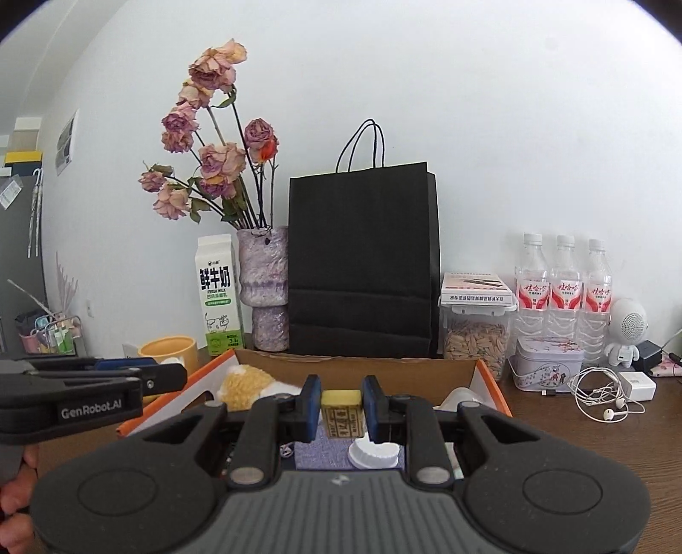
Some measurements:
Q: what depth is pixel (239,373) at
(Unit: mm)
A: 303 millimeters
Q: Pixel (376,330) is less than 400 millimeters from camera, true? Write 1 for yes and 0 for no.
A: 0
Q: Pixel (498,409) — depth? (Unit: mm)
A: 253 millimeters
